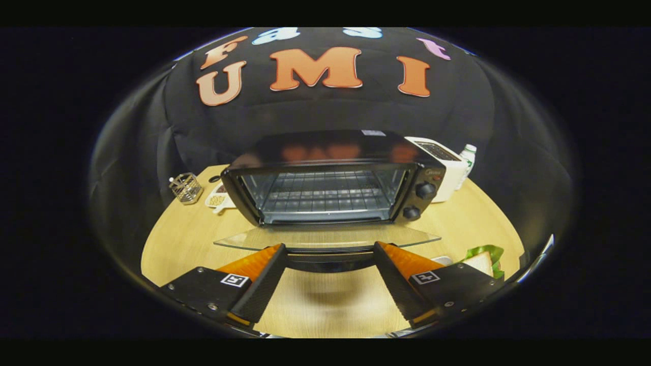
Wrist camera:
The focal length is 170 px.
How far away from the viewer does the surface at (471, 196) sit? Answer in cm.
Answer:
42.1 centimetres
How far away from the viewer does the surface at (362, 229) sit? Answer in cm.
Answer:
34.9 centimetres
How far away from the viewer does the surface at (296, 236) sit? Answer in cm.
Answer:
33.9 centimetres
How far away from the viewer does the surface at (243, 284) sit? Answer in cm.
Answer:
6.6 centimetres
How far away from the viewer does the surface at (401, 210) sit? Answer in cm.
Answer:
29.8 centimetres
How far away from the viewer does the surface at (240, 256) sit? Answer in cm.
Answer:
29.6 centimetres
